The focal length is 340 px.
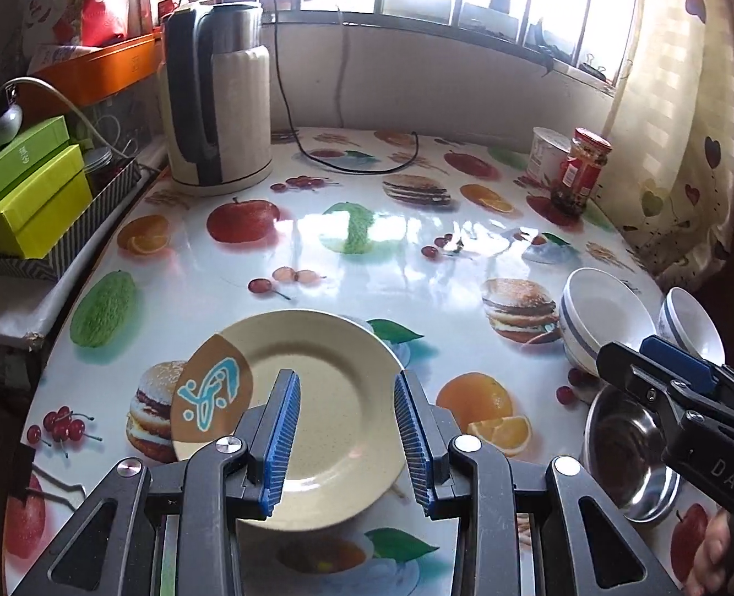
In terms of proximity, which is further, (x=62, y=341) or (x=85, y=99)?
(x=85, y=99)

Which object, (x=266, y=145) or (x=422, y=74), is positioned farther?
(x=422, y=74)

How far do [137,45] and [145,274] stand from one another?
0.391 metres

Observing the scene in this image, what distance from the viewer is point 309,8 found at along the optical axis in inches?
16.43

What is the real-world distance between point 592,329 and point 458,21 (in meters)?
0.559

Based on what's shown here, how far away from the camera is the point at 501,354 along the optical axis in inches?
10.71

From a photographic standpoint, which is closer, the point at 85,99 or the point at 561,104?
the point at 85,99

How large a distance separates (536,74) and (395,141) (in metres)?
0.337

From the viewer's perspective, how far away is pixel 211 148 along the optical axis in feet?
1.026

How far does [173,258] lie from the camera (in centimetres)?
29.8

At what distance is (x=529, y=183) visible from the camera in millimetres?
518

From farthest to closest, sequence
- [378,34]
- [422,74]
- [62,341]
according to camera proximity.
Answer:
[422,74], [378,34], [62,341]

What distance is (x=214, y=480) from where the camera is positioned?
0.217 feet

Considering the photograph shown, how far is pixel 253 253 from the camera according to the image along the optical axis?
1.040 feet

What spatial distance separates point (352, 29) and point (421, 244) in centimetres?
41.9

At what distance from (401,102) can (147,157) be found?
18.43 inches

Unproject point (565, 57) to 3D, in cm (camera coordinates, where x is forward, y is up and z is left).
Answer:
(48.5, 50.0, -43.2)

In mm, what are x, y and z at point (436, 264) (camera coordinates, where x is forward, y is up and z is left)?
(338, 34, -71)

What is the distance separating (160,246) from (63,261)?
0.131 meters

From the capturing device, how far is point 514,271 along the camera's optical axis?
348mm

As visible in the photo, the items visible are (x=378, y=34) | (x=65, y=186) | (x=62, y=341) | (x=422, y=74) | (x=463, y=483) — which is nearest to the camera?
(x=463, y=483)

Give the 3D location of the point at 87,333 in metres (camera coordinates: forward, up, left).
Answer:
(0.226, -0.033, 0.250)

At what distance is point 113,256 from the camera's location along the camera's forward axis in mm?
290
